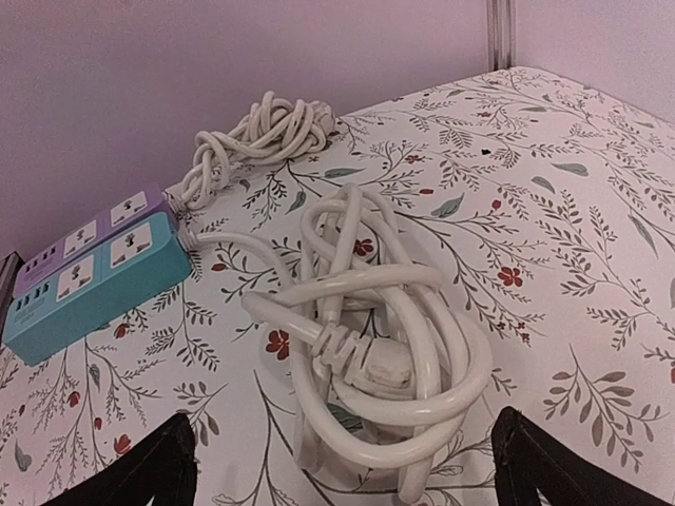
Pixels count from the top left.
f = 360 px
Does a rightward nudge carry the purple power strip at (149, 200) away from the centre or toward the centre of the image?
toward the centre
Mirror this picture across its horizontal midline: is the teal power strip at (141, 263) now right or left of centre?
left
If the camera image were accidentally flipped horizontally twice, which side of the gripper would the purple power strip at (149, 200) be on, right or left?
left
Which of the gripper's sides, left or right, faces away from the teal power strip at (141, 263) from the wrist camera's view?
right
